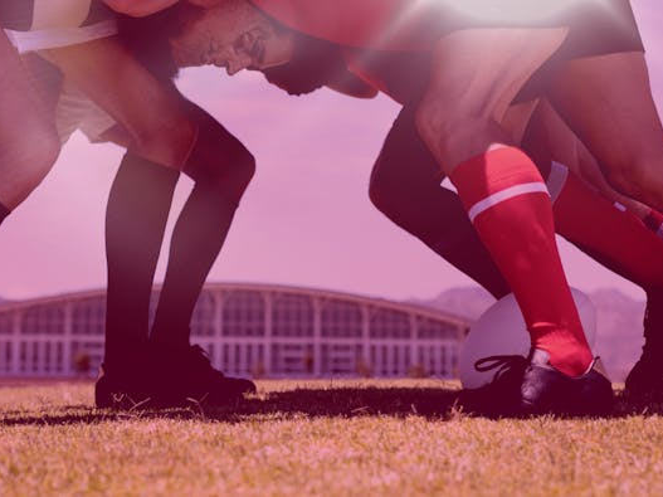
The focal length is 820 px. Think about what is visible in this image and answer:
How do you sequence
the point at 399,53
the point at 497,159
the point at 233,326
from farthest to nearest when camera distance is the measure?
the point at 233,326 > the point at 399,53 > the point at 497,159

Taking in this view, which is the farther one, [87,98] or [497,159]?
[87,98]

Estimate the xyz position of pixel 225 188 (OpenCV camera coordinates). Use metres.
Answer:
(-0.42, -0.24, 3.21)

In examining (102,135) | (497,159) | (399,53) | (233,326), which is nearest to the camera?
(497,159)

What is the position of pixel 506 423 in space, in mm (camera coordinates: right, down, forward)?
(414, 415, 1956)

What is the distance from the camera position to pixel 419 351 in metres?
38.2

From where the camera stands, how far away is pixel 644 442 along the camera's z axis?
5.59ft

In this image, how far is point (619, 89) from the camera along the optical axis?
8.49 ft

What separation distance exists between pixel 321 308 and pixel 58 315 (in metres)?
12.4

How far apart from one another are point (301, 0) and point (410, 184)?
1.08m

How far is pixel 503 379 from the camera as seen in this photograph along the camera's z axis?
229 cm

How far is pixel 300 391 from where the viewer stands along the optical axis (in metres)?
3.67

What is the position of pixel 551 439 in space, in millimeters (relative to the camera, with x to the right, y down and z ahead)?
(452, 393, 1699)

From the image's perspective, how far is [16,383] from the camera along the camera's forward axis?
3245cm

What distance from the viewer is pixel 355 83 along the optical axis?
3.20 meters

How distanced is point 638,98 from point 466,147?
660mm

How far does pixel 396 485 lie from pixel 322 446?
1.32 feet

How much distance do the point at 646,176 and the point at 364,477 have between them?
1660 mm

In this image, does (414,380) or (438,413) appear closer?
(438,413)

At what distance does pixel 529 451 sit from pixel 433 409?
907 mm

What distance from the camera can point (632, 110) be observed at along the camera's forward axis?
257cm

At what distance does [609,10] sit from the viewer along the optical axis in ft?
8.48

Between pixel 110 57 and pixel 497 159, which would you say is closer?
pixel 497 159
